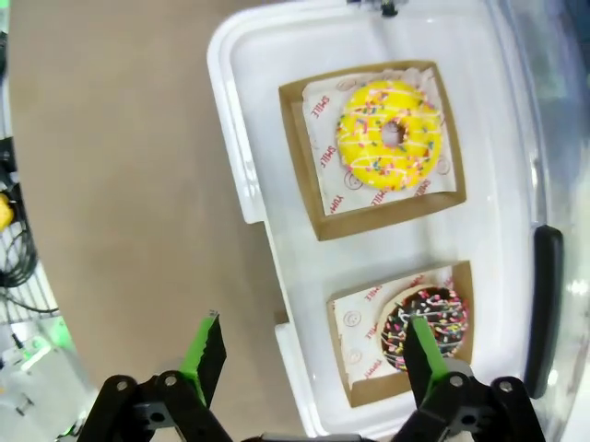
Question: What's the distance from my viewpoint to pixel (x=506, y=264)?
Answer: Around 32.0cm

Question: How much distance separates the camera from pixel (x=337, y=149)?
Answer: Around 28.2cm

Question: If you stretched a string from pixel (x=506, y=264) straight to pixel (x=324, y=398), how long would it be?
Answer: Around 25.0cm

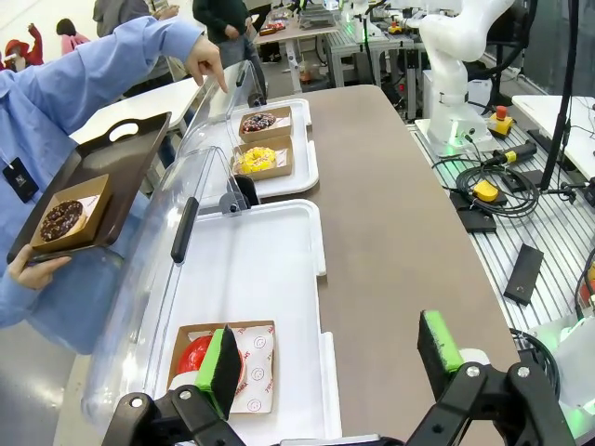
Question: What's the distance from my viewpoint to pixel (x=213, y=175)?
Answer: Around 55.0cm

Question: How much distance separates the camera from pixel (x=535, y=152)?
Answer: Around 84.3cm

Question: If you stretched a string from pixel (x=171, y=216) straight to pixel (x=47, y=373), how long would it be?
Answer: Around 182.3cm

